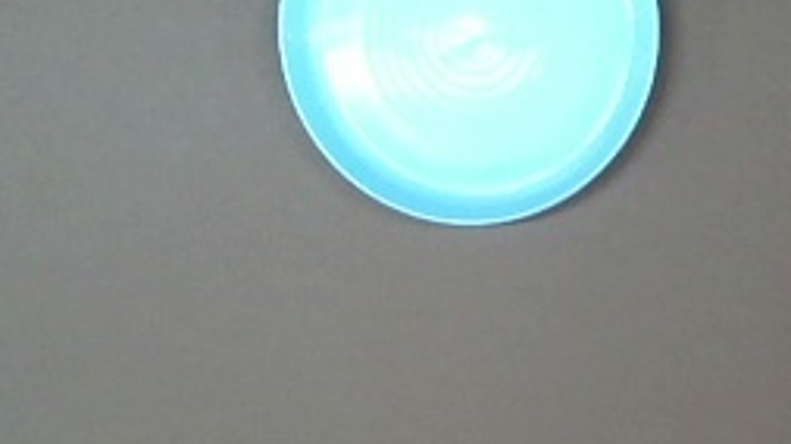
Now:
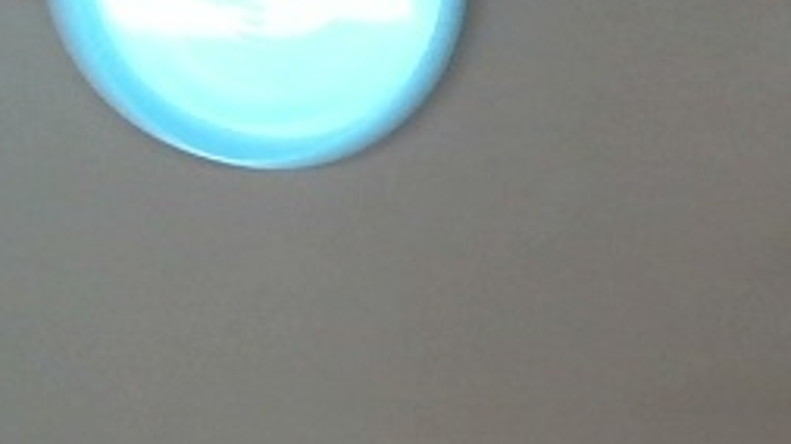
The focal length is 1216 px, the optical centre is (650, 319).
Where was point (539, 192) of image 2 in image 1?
[736, 247]
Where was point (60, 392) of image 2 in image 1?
[271, 442]
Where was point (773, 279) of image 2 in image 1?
out of view
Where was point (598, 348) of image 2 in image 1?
out of view
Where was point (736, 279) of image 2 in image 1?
out of view
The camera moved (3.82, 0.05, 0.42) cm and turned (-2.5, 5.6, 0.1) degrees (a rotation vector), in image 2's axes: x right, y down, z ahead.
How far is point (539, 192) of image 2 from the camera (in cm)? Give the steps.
Match in image 1: (736, 247)
Lens distortion: small
Corrected for the turn = (736, 247) rotated by (2.5, -5.6, -0.1) degrees = (617, 194)
Parallax in x = 617 − 539 = 78 px
Pixels from centre = 617 − 650 = -33 px
Depth = (focal length × move right − pixels from centre × move ahead) ÷ parallax = (1216 × 3.82 − (-33) × 0.42) ÷ 78 = (4645.12 − (-13.86)) ÷ 78 = 4658.98 ÷ 78 = 59.7 cm
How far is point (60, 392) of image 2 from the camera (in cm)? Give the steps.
Match in image 1: (271, 442)
Lens distortion: small
Corrected for the turn = (271, 442) rotated by (2.5, -5.6, -0.1) degrees = (138, 393)
Parallax in x = 138 − 60 = 78 px
Pixels from centre = 138 − 650 = -512 px
Depth = (focal length × move right − pixels from centre × move ahead) ÷ parallax = (1216 × 3.82 − (-512) × 0.42) ÷ 78 = (4645.12 − (-215.04)) ÷ 78 = 4860.16 ÷ 78 = 62.3 cm
